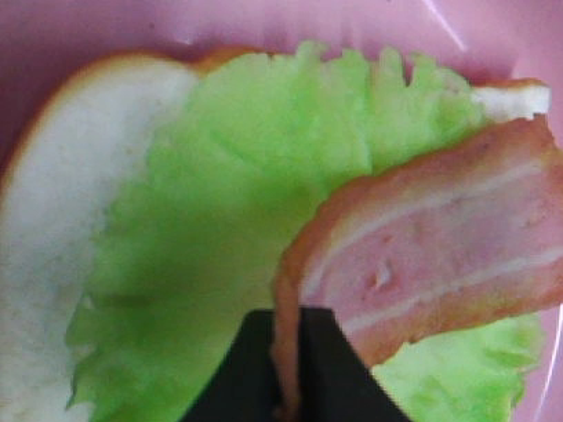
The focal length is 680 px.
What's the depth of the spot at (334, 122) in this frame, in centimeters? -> Around 13.8 centimeters.
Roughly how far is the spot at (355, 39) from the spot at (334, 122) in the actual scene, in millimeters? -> Around 36 millimeters.
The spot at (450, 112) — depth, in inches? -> Around 6.0 inches.
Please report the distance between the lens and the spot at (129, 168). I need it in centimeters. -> Around 12.1 centimeters.
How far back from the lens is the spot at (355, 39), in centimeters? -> Around 16.5 centimeters.
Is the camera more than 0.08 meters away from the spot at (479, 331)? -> Yes.
